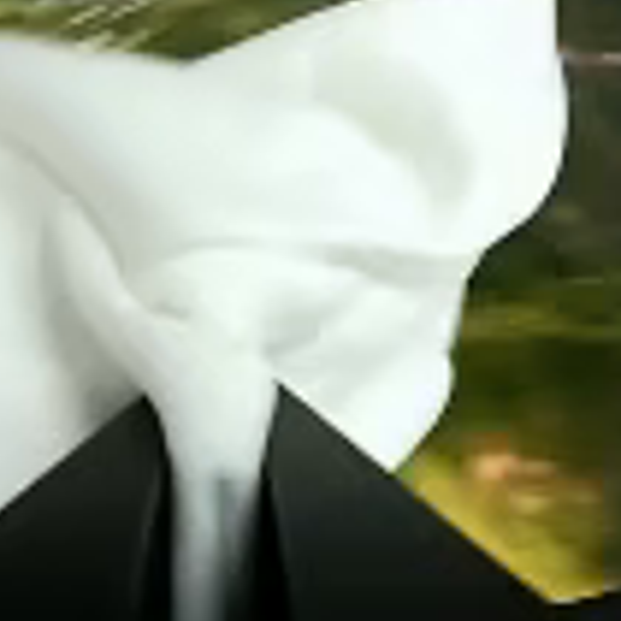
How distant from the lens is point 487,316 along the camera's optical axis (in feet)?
1.485

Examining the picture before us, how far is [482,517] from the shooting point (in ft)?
1.476

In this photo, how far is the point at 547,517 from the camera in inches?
17.86

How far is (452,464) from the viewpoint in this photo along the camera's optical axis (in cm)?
44.8

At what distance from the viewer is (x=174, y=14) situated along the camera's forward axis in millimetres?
432

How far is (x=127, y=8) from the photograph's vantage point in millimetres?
429

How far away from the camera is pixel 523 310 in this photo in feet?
1.494

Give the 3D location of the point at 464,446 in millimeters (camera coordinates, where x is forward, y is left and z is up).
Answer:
(449, -47, -42)

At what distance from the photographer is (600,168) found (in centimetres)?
46.4

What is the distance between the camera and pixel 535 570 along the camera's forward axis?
452 mm
